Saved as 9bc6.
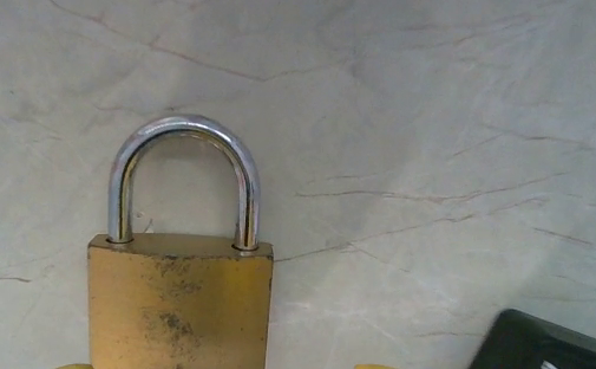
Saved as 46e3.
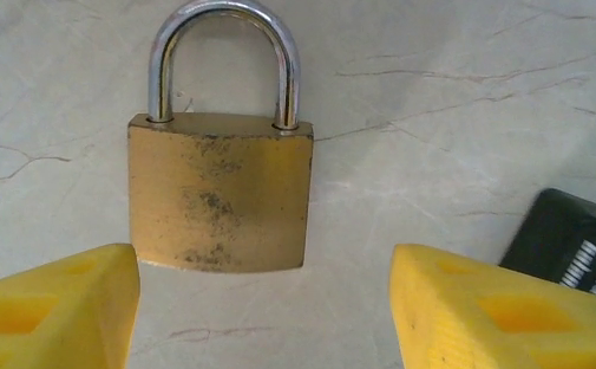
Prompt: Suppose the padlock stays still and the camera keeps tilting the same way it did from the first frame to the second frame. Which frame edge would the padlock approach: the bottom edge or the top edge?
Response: the top edge

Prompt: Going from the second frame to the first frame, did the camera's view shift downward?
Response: no

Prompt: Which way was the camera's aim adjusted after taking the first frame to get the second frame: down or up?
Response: down

